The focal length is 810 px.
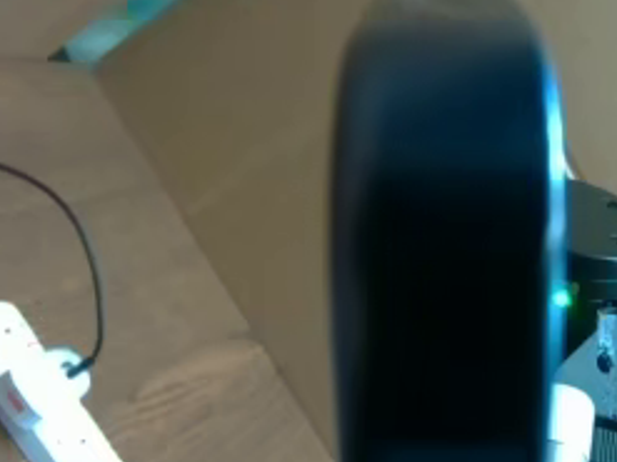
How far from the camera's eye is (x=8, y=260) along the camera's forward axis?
790 millimetres

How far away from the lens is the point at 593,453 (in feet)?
0.496

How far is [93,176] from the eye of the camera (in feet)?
3.156

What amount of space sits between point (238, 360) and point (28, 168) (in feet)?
1.021

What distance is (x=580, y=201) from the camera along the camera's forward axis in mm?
248

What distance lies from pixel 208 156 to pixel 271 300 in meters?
0.194

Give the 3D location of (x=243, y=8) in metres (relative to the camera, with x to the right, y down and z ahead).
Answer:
(-0.070, -0.256, 1.001)

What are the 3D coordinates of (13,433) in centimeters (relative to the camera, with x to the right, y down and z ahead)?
(-23.0, 16.2, 67.7)

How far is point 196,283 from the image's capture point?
1011 mm

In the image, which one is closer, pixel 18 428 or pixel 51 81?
pixel 18 428

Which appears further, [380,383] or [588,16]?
[588,16]

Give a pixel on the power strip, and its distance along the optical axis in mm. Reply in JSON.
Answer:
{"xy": [48, 415], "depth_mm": 672}

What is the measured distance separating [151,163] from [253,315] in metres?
0.228

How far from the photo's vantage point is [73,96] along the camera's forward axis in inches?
40.08

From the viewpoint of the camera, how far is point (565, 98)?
2.882 ft

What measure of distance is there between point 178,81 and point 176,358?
1.146ft

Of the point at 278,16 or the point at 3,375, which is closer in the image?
the point at 3,375

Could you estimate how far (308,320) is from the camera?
1.039 metres
